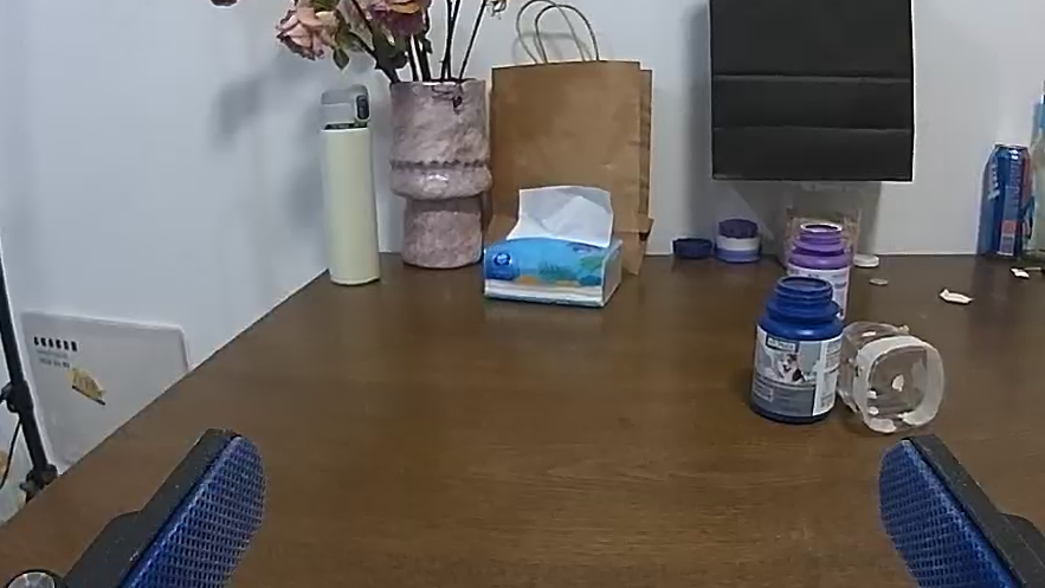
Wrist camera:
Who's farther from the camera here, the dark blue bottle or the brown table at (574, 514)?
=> the dark blue bottle
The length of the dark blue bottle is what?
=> about 4.2 in
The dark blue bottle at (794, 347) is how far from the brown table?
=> about 7.7 in
